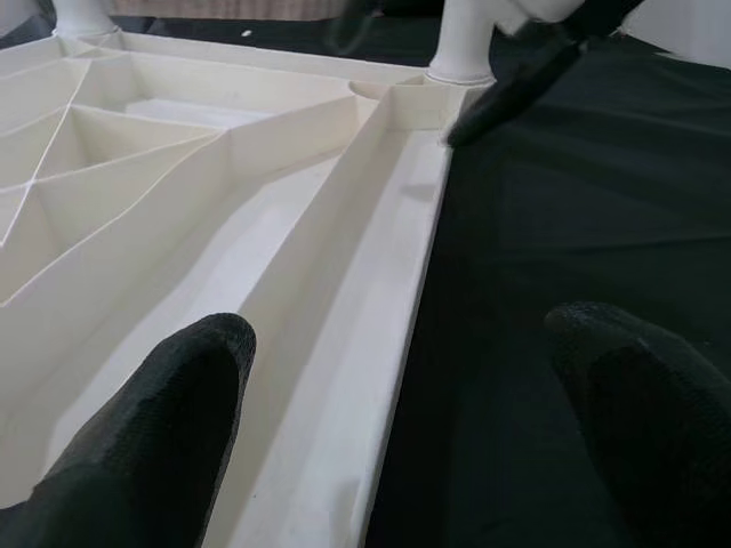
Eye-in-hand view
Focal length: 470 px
- Between the surface at (287, 134) and the surface at (462, 372), how far is it? Give it in inches.
= 7.3
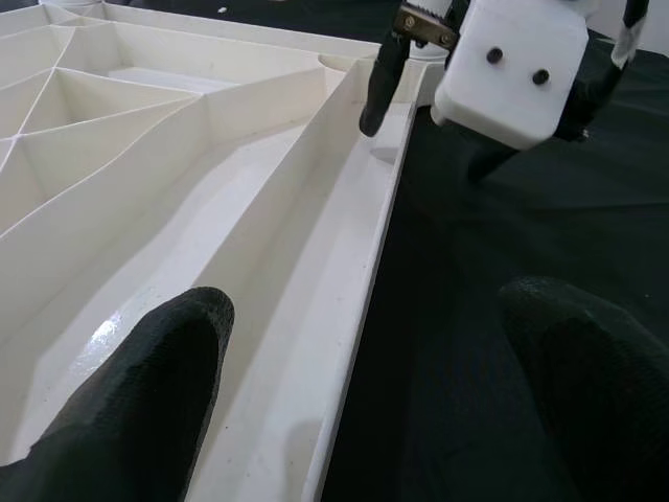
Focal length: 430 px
- Between the surface at (554, 77) and the surface at (310, 299), how far is it? Give it in inches.
= 5.1
